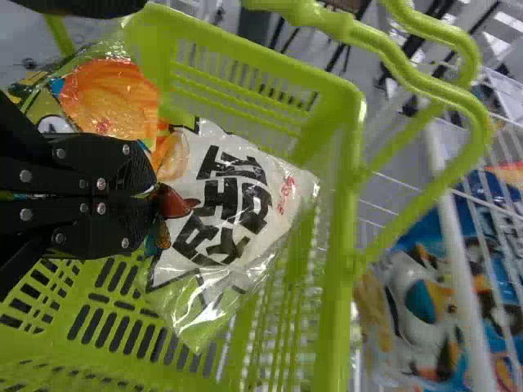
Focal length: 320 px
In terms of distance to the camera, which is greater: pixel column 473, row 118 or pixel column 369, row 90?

Pixel column 369, row 90

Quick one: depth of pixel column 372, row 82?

About 91.7 inches

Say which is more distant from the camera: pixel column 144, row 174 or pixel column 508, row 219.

Pixel column 508, row 219

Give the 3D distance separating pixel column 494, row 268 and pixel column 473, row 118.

About 10.6 inches

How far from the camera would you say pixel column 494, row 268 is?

About 13.9 inches

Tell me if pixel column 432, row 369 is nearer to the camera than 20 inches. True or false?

True

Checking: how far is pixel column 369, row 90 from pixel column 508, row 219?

About 82.5 inches

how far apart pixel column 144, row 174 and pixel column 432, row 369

About 15.2 inches

